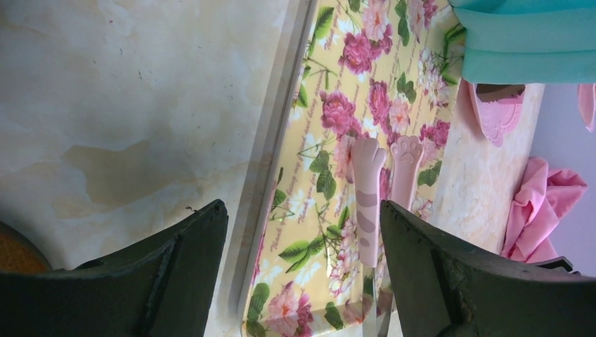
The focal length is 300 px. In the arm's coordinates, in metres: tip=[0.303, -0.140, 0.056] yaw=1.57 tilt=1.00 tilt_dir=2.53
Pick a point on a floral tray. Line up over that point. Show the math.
Floral tray: pixel (377, 86)
Spot straight below the gripper: (254, 194)
Gap right in the image: about 0.112 m
Gap up in the image: about 0.074 m
Image right, in the arm's axes = (cos(yaw), sin(yaw)) = (cos(1.57), sin(1.57)) = (0.001, 1.000)
Image up, in the arm's axes = (-sin(yaw), cos(yaw)) = (-1.000, 0.001)
Move = gap right * image right + gap up * image up = 0.112 * (0.001, 1.000) + 0.074 * (-1.000, 0.001) = (-0.074, 0.112) m
New position = tip + move = (0.303, -0.140) + (-0.074, 0.112) = (0.229, -0.028) m
Length of the move = sqrt((-0.074)^2 + 0.112^2) = 0.134 m
Lined up before the move (within 0.02 m)? 0.134 >= 0.02, so no
